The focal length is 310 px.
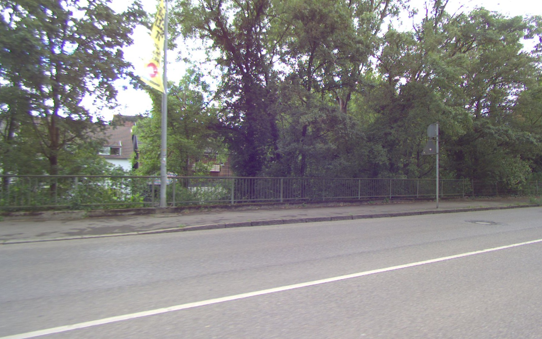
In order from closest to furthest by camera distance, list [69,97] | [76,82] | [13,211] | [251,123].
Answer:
1. [13,211]
2. [69,97]
3. [76,82]
4. [251,123]

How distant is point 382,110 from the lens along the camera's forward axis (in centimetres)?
1660

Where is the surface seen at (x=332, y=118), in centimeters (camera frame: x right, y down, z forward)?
(272, -213, 1370)

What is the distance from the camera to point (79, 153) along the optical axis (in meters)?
12.1

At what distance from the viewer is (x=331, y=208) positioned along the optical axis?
38.5 ft

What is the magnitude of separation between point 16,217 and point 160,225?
4232mm

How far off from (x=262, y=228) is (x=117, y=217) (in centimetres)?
431

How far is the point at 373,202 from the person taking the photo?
14.6 m

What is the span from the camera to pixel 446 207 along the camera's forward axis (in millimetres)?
13181

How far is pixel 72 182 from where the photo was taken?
1164 cm

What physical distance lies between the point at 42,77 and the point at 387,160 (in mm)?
15814

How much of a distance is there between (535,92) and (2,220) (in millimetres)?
27351

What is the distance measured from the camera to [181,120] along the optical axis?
17.5 m

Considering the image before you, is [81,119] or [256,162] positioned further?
[256,162]

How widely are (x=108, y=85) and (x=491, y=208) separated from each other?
16176mm

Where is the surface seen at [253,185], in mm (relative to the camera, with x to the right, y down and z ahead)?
(-851, 726, 15299)

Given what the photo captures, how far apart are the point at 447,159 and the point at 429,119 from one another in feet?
24.6

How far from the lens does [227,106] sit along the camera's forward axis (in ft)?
61.9

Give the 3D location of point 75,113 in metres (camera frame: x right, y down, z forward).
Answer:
(-5.84, -1.61, 9.65)

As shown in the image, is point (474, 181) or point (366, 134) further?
point (474, 181)

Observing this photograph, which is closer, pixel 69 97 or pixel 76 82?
pixel 69 97

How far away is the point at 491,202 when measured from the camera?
1578 cm

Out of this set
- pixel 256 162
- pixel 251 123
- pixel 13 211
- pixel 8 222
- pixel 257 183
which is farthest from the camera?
pixel 256 162
